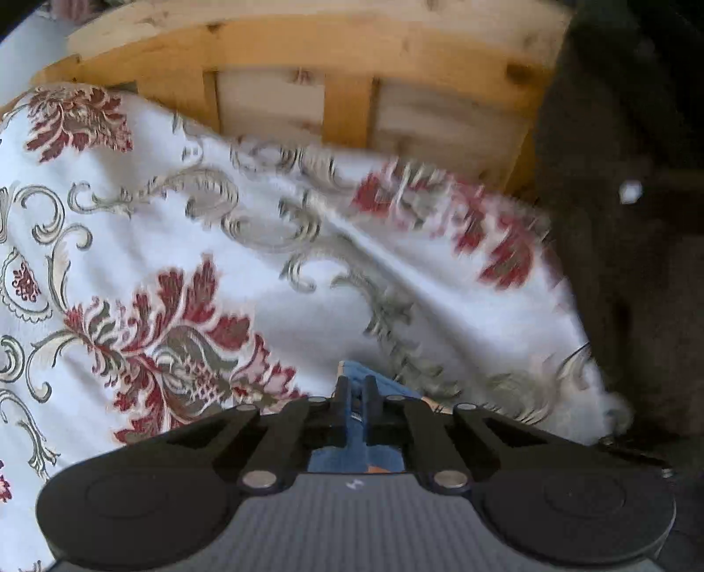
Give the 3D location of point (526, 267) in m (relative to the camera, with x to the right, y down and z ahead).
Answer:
(0.098, -0.021, 0.170)

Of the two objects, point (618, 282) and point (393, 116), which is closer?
point (618, 282)

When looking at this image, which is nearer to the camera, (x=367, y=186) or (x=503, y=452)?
(x=503, y=452)

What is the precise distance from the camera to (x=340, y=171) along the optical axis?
24.3 cm

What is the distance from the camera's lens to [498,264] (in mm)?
177

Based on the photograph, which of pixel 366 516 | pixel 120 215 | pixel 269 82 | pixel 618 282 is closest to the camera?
pixel 366 516

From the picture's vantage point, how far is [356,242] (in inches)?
7.28

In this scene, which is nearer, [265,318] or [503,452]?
[503,452]

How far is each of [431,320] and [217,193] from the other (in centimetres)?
19.1

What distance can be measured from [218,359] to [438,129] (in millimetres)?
291

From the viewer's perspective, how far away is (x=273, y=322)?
0.193m

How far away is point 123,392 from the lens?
0.181m

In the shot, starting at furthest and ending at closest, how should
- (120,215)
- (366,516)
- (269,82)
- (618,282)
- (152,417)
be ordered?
(269,82), (120,215), (152,417), (618,282), (366,516)

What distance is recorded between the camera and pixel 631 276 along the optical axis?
0.146m

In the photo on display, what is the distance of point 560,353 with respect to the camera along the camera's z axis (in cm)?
15.7

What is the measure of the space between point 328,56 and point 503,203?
21.0 cm

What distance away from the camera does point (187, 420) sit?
0.178 metres

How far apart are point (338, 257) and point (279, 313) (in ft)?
0.159

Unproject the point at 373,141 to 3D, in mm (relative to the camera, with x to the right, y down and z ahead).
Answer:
(18, -174, 321)

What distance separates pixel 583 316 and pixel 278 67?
35.3 centimetres

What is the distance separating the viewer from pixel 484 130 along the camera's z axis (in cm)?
27.8

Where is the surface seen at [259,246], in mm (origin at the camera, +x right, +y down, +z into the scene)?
(-63, -38, 206)

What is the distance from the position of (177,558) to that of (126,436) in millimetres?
187
